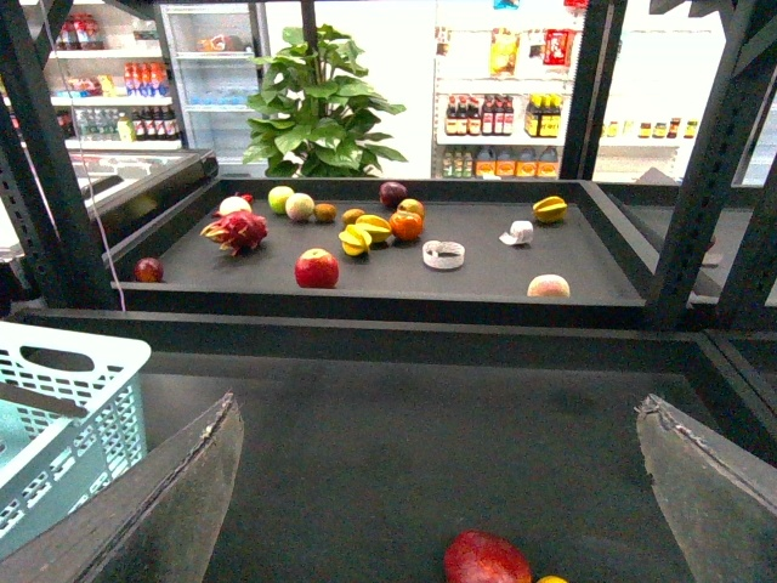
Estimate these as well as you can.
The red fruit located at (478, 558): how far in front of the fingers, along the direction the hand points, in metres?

Around 0.205 m

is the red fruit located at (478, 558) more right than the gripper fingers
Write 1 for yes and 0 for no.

1

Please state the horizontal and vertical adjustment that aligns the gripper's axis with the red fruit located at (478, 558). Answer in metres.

Right 0.080 m and down 0.391 m

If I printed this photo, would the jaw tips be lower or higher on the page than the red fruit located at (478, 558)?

Higher

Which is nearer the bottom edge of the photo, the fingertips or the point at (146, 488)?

The point at (146, 488)

